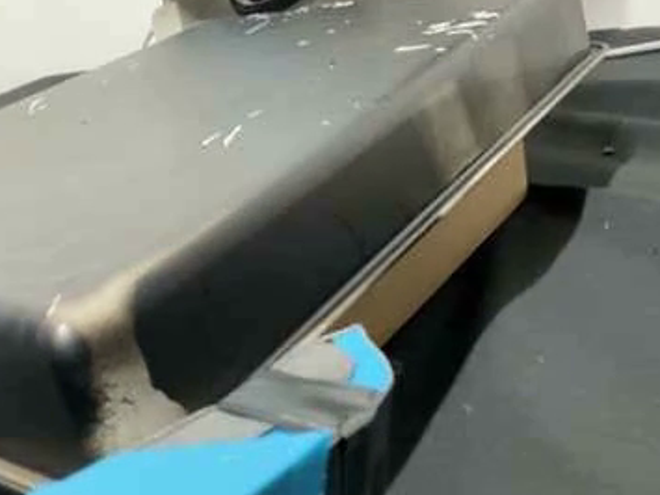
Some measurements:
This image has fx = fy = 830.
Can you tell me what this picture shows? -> A dark, scuffed metal pan lies upside-down over something brown on a dark grey surface, with a blue and grey gripper at its near edge.
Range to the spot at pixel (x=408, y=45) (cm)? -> 37.2
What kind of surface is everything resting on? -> A dark grey, mat-like surface
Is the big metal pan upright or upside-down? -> Upside-down
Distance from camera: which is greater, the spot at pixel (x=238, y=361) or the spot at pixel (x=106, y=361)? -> spot at pixel (x=238, y=361)
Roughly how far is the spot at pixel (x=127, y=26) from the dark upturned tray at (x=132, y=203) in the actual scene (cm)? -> 97.7
